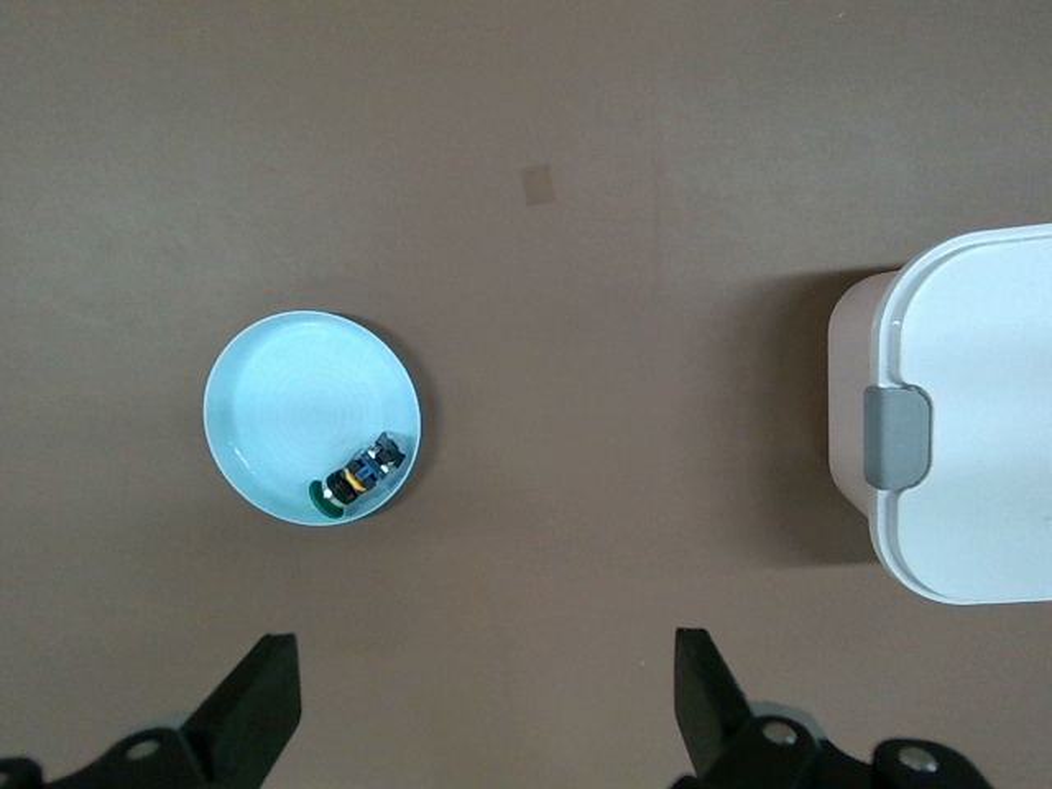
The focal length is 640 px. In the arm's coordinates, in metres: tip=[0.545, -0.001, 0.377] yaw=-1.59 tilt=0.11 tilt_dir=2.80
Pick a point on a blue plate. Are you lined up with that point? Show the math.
Blue plate: pixel (295, 413)
Spot straight below the gripper: (534, 389)
Error right in the picture ~ -0.208 m
Error up in the picture ~ -0.019 m
Picture right, in the arm's axes = (cos(yaw), sin(yaw)) = (cos(-1.59), sin(-1.59)) = (-0.019, -1.000)
Picture up, in the arm's axes = (-sin(yaw), cos(yaw)) = (1.000, -0.019)
Move = error right * picture right + error up * picture up = -0.208 * (-0.019, -1.000) + (-0.019) * (1.000, -0.019) = (-0.015, 0.208) m
Goal = tip + move = (0.545, -0.001) + (-0.015, 0.208) = (0.530, 0.207) m
Distance to move = sqrt((-0.015)**2 + 0.208**2) = 0.209 m
Lined up (within 0.02 m)? 0.209 >= 0.02, so no
